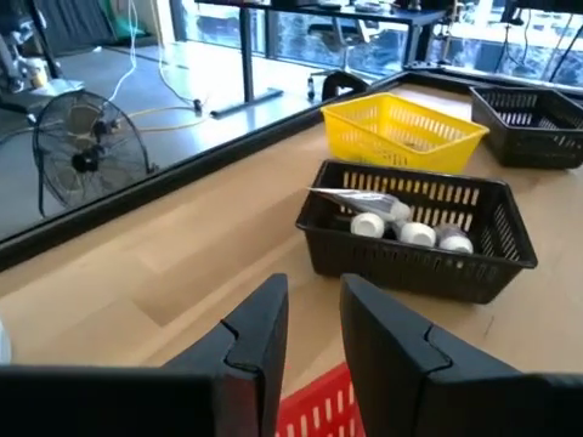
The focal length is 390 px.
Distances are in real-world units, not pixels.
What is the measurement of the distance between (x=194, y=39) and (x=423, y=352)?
15.001 ft

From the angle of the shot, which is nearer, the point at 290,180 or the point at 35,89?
the point at 290,180

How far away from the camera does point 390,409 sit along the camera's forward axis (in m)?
0.071

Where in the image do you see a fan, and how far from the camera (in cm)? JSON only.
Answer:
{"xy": [83, 138], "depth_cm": 159.1}

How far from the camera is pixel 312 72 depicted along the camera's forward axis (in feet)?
11.347

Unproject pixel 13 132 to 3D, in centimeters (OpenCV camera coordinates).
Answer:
(-181.3, -55.9, 247.8)

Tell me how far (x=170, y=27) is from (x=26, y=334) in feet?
14.730

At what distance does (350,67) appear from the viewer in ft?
10.582

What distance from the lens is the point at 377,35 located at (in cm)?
294.5

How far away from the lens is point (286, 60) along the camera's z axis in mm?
3600

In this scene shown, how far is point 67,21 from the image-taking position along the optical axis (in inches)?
127.24

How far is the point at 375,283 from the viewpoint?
300mm

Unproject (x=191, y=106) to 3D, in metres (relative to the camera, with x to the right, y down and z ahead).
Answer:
(-0.739, -0.826, 2.869)

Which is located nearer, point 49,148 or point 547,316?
point 547,316

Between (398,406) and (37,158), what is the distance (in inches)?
76.97

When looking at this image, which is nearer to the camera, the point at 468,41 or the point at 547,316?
the point at 547,316

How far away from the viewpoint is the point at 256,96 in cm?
302.8

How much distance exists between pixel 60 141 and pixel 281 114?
151.6 centimetres
